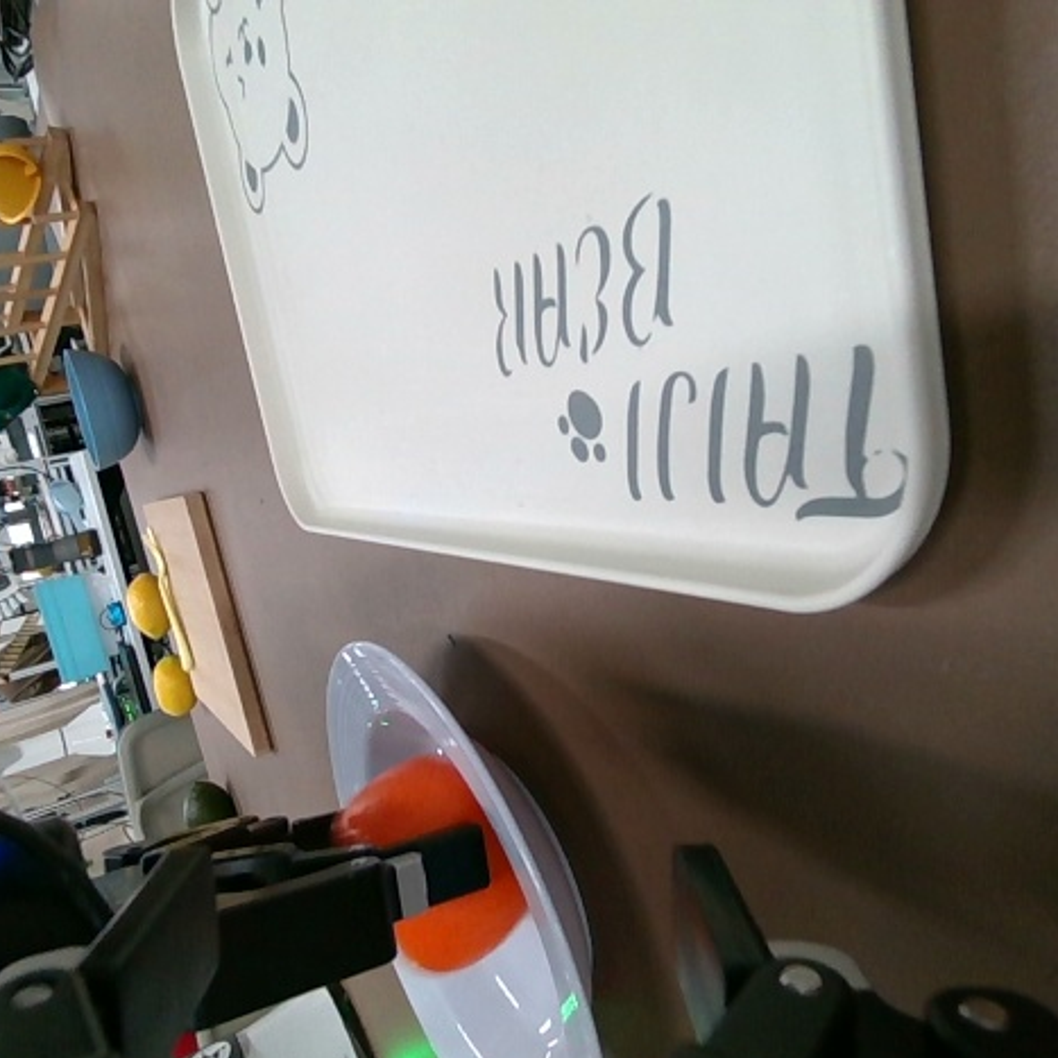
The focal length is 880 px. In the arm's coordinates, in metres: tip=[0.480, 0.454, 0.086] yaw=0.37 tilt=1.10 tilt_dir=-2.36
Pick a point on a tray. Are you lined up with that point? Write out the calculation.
Tray: at (578, 266)
Going straight down, the gripper lands at: (772, 720)
Error right in the image ≈ -0.076 m
Error up in the image ≈ 0.089 m
Image right, in the arm's axes = (cos(yaw), sin(yaw)) = (cos(0.37), sin(0.37)) = (0.932, 0.362)
Image up, in the arm's axes = (-sin(yaw), cos(yaw)) = (-0.362, 0.932)
Move = error right × image right + error up × image up = -0.076 × (0.932, 0.362) + 0.089 × (-0.362, 0.932) = (-0.103, 0.055) m
Goal = tip + move = (0.480, 0.454) + (-0.103, 0.055) = (0.377, 0.509) m
Length of the move = √((-0.103)² + 0.055²) = 0.117 m
Lined up (within 0.02 m)? 0.117 ≥ 0.02, so no
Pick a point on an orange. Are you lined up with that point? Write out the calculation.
Orange: at (417, 798)
Going straight down, the gripper lands at: (772, 720)
Error right in the image ≈ -0.116 m
Error up in the image ≈ -0.100 m
Image right, in the arm's axes = (cos(yaw), sin(yaw)) = (cos(0.37), sin(0.37)) = (0.932, 0.362)
Image up, in the arm's axes = (-sin(yaw), cos(yaw)) = (-0.362, 0.932)
Move = error right × image right + error up × image up = -0.116 × (0.932, 0.362) + (-0.100) × (-0.362, 0.932) = (-0.072, -0.135) m
Goal = tip + move = (0.480, 0.454) + (-0.072, -0.135) = (0.408, 0.319) m
Length of the move = √((-0.072)² + (-0.135)²) = 0.153 m
Lined up (within 0.02 m)? 0.153 ≥ 0.02, so no
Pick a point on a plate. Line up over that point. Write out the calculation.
Plate: at (508, 1020)
Going straight down, the gripper lands at: (772, 720)
Error right in the image ≈ -0.092 m
Error up in the image ≈ -0.214 m
Image right, in the arm's axes = (cos(yaw), sin(yaw)) = (cos(0.37), sin(0.37)) = (0.932, 0.362)
Image up, in the arm's axes = (-sin(yaw), cos(yaw)) = (-0.362, 0.932)
Move = error right × image right + error up × image up = -0.092 × (0.932, 0.362) + (-0.214) × (-0.362, 0.932) = (-0.008, -0.233) m
Goal = tip + move = (0.480, 0.454) + (-0.008, -0.233) = (0.472, 0.221) m
Length of the move = √((-0.008)² + (-0.233)²) = 0.233 m
Already lined up (within 0.02 m)? 0.233 ≥ 0.02, so no
